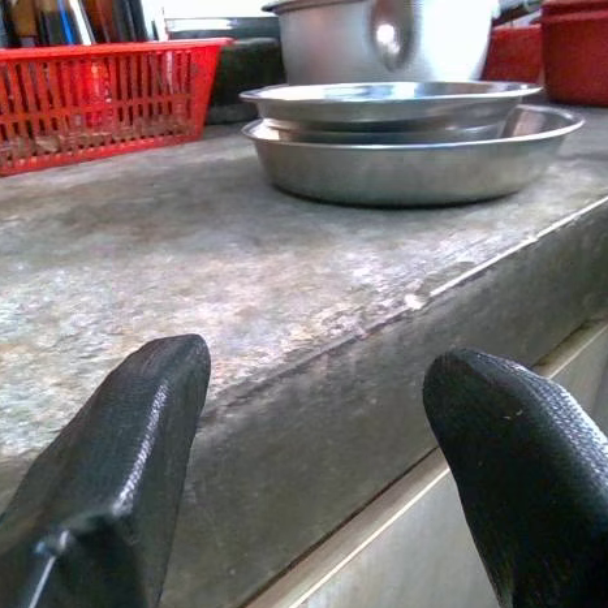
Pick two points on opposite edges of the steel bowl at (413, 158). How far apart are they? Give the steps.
Actual size ≈ 14.8 cm
Opposite edges: (264, 168), (556, 150)
Size in the image = sqrt((556 - 264)^2 + (168 - 150)^2) = 293 px
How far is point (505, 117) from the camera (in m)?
0.260
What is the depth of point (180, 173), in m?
0.365
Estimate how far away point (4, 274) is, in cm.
21.2
